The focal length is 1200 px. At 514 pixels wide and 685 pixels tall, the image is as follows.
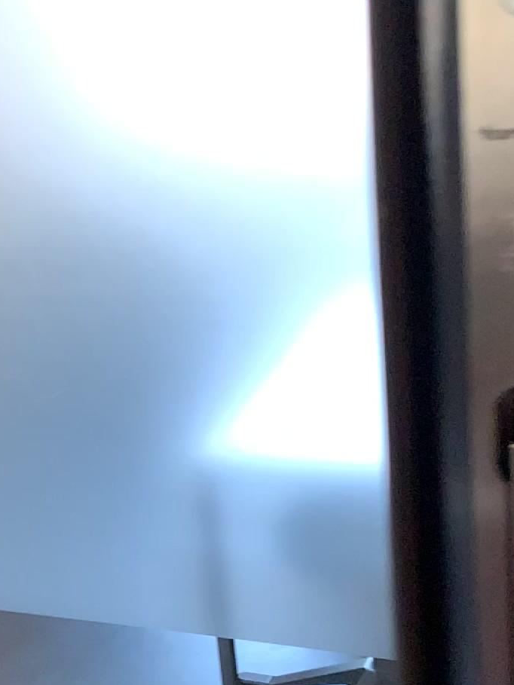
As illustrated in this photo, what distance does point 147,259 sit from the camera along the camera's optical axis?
1.90 meters

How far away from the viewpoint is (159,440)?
78.5 inches

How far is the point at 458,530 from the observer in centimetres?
30

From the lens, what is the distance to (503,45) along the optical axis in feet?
0.89

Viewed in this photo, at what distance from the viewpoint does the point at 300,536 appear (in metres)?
1.95

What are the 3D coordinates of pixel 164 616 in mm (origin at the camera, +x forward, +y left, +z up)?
(2071, 159, -471)

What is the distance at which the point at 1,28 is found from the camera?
186 centimetres

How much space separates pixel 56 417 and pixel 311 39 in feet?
2.56

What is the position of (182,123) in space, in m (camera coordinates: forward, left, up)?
(1.81, 0.11, 0.33)

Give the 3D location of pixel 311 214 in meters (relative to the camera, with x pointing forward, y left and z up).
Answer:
(1.78, -0.08, 0.19)

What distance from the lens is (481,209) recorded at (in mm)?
285

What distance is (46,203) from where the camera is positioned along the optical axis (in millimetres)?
1927

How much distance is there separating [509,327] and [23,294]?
1.76 m

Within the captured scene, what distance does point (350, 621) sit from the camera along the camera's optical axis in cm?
196
